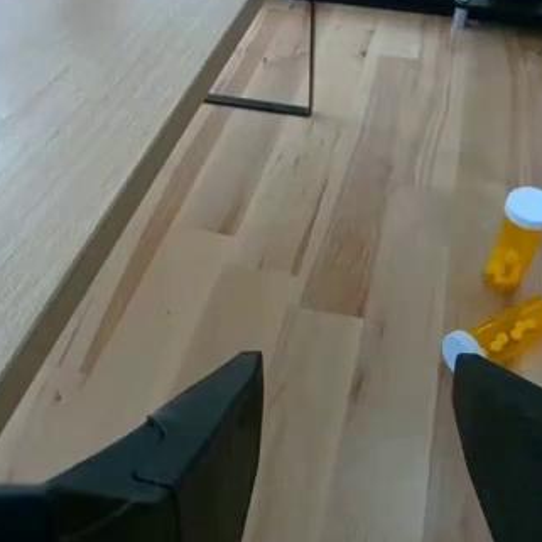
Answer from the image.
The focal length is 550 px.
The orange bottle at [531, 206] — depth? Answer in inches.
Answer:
11.3
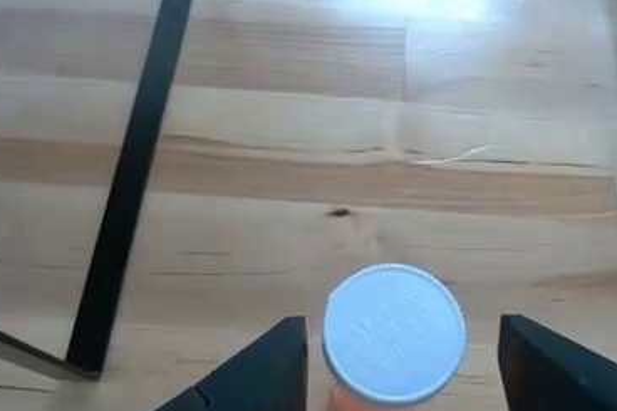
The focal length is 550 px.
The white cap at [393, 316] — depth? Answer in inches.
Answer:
3.9
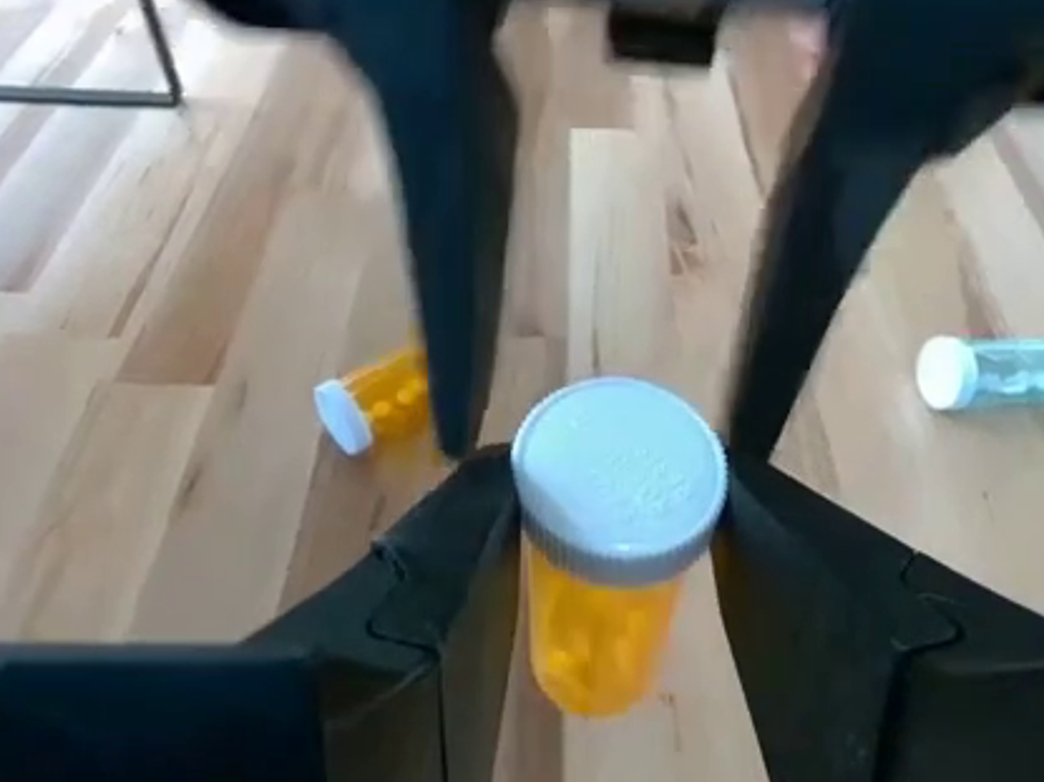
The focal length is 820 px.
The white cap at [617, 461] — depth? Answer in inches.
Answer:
3.8
